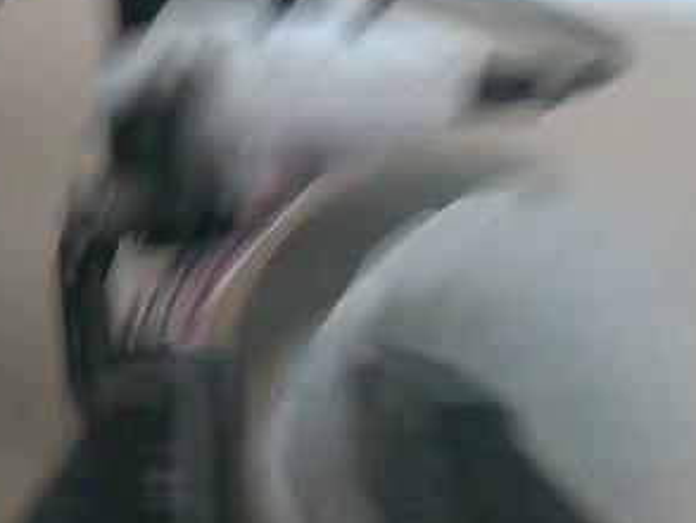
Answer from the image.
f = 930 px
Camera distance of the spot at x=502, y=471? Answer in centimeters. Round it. The depth is 7 cm.
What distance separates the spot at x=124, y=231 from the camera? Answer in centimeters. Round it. The camera is 21 cm from the spot at x=124, y=231.
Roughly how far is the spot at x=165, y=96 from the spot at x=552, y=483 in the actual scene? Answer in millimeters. Looks like 139 mm.
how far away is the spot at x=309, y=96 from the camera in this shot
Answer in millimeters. 179 mm or so.
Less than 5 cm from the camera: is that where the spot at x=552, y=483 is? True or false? false
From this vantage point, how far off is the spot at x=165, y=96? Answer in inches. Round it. Roughly 8 in from the viewpoint.
